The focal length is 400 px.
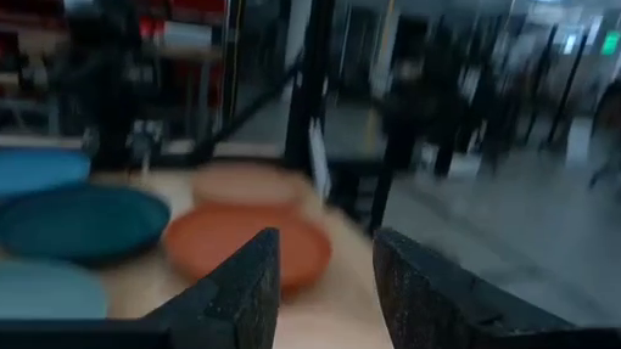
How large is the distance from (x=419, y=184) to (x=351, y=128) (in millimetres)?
1031

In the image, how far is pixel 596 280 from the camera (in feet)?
6.90

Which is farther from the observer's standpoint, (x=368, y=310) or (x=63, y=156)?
(x=63, y=156)

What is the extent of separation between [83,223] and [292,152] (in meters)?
0.44

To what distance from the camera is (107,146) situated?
701 mm

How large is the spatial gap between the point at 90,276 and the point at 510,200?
10.917 feet

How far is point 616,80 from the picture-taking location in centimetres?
361.0

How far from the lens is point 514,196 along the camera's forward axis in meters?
3.30

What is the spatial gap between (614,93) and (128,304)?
14.611 ft

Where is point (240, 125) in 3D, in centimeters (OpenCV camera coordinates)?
(-13.6, -9.4, 75.8)

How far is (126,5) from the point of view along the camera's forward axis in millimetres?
563

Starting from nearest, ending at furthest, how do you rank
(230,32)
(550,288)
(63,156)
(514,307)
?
(514,307) < (63,156) < (550,288) < (230,32)

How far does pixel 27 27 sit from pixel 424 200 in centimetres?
318.0

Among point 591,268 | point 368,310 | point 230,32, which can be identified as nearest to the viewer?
point 368,310

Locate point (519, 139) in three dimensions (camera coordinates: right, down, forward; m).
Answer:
(2.089, -0.352, 4.006)

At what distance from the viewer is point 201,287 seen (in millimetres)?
70

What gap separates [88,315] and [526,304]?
0.37 metres

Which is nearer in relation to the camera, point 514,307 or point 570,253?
point 514,307

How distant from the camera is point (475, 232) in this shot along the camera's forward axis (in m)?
2.46

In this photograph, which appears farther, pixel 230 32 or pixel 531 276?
pixel 230 32

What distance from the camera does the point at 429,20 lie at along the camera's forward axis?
3.97 meters

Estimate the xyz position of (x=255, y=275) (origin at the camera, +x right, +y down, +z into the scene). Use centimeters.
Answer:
(-1.1, 1.9, 7.5)

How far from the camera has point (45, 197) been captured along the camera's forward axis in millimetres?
508
